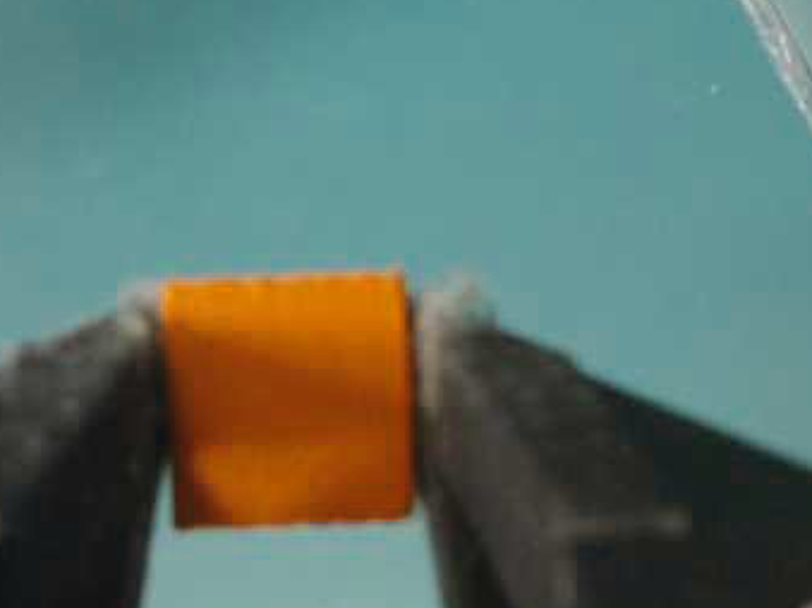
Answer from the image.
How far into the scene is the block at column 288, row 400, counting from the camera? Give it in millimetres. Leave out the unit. 142
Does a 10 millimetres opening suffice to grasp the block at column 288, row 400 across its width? nope
